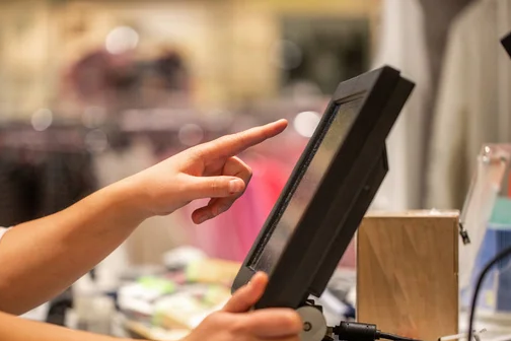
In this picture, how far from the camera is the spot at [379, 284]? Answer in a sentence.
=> I'd estimate 1.46 meters.
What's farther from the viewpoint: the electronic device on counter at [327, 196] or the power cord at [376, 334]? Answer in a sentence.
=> It would be the power cord.
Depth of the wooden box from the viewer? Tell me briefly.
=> 1.46 meters, roughly.
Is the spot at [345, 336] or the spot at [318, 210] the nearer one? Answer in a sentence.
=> The spot at [318, 210] is in front.
